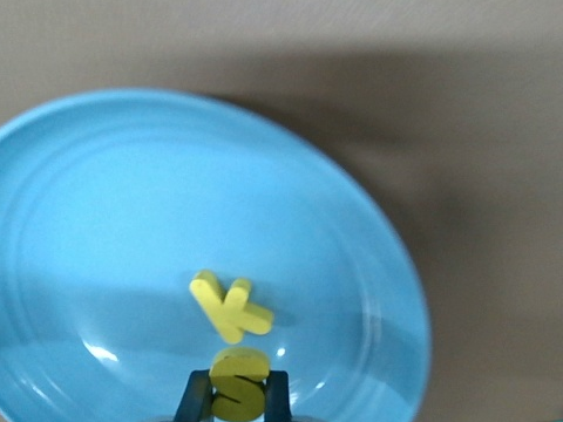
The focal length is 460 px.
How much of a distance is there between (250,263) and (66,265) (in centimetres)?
8.1

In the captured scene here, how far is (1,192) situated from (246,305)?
104 mm

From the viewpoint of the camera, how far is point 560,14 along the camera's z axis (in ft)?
0.461

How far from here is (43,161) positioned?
0.545 feet

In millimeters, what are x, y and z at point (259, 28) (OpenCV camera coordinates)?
(-7, -61, 152)

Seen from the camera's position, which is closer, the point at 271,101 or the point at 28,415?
the point at 271,101

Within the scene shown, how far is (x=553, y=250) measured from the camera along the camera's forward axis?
16.8cm

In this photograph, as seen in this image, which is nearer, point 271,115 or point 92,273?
point 271,115

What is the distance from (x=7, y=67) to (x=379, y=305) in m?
0.166

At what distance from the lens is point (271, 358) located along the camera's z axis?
194 millimetres

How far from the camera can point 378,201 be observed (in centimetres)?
16.9

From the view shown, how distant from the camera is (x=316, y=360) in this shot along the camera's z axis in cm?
19.1

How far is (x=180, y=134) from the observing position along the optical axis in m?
0.159

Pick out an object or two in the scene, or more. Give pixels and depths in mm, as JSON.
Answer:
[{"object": "blue plate", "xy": [62, 232], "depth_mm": 184}]

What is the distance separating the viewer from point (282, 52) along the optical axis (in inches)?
6.07

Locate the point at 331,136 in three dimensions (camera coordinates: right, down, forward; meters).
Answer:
(0.017, -0.026, 0.163)

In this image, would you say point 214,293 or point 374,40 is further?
point 214,293

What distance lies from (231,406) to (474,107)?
0.127 m
